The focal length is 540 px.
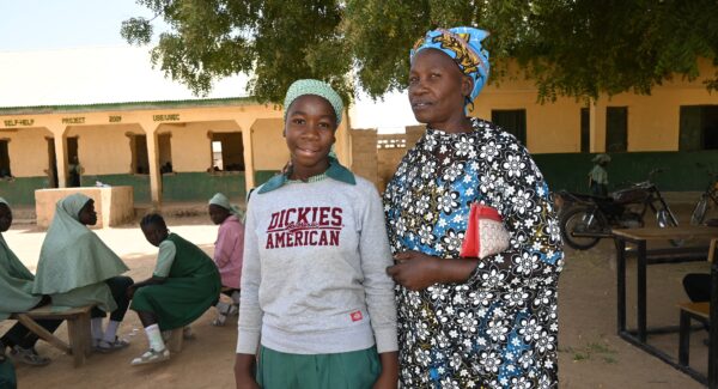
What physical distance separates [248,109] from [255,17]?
7.06m

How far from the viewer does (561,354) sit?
4133 millimetres

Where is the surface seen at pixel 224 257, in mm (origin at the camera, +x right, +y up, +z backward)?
(-1301, -613, -5246)

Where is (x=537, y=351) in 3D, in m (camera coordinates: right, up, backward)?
(0.52, -0.46, -1.58)

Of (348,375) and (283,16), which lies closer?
(348,375)

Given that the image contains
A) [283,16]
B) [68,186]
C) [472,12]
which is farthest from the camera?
[68,186]

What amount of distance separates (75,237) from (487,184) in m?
3.91

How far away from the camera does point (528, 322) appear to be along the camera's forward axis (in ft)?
5.17

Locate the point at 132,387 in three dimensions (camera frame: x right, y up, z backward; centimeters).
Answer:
(-165, -140, -394)

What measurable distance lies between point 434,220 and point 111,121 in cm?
1593

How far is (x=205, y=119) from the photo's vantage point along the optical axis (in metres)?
15.2

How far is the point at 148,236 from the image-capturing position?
454cm

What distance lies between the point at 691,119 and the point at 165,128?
15.2 metres

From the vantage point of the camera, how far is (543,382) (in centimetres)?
159

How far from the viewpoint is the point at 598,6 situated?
24.5 feet

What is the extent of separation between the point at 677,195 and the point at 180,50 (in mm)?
11702

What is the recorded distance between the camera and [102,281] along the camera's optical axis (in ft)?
15.0

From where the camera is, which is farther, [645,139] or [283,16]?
[645,139]

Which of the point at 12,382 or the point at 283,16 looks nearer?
the point at 12,382

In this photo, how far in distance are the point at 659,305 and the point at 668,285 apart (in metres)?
0.92

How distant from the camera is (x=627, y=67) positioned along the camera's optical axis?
8.28 metres

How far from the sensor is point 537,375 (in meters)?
1.58

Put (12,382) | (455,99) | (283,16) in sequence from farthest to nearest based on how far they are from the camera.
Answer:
(283,16) > (12,382) > (455,99)
